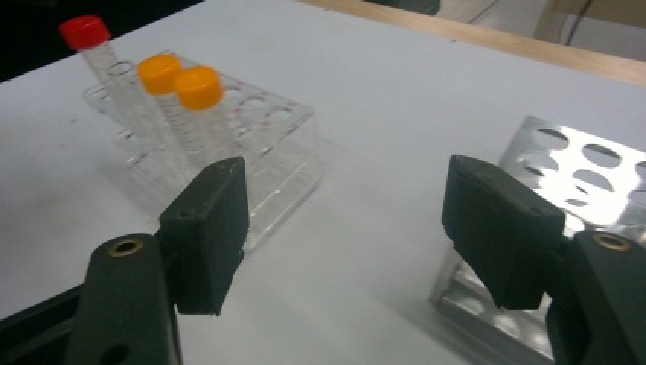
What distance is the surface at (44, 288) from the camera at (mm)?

218 mm

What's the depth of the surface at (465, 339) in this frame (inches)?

7.1 in

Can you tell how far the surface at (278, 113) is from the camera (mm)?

215 mm

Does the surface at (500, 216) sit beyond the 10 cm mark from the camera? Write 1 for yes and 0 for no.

0

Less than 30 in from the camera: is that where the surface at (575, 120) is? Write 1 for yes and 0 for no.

1

